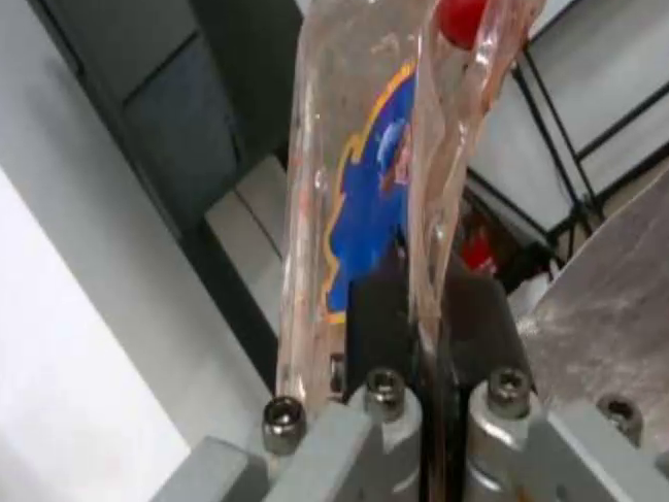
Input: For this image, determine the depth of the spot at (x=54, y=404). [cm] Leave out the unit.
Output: 79.3
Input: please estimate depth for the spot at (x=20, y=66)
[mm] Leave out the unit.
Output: 767
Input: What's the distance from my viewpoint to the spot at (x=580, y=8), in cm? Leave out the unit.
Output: 239.1
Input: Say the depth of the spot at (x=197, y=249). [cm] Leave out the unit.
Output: 79.1
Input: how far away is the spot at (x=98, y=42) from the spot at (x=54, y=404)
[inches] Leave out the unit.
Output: 16.3
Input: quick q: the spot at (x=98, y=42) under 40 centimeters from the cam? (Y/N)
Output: N
